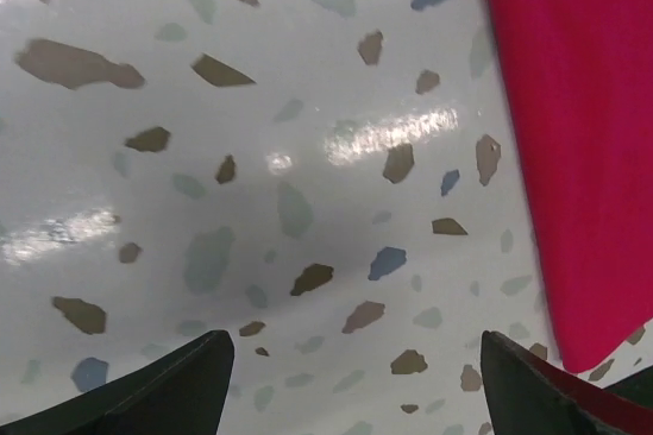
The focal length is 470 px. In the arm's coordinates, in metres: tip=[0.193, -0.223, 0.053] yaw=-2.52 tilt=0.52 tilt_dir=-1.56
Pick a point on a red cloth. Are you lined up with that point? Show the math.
Red cloth: at (627, 69)
Going straight down, the gripper lands at: (322, 279)
Error right in the picture: about 0.133 m
Error up in the picture: about 0.079 m
Picture right, in the arm's axes = (cos(yaw), sin(yaw)) = (cos(-2.52), sin(-2.52)) = (-0.813, -0.582)
Picture up, in the arm's axes = (-sin(yaw), cos(yaw)) = (0.582, -0.813)
Move = error right * picture right + error up * picture up = 0.133 * (-0.813, -0.582) + 0.079 * (0.582, -0.813) = (-0.062, -0.142) m
Goal = tip + move = (0.193, -0.223) + (-0.062, -0.142) = (0.131, -0.365) m
Length of the move = sqrt((-0.062)^2 + (-0.142)^2) = 0.155 m
Lined up (within 0.02 m)? 0.155 >= 0.02, so no
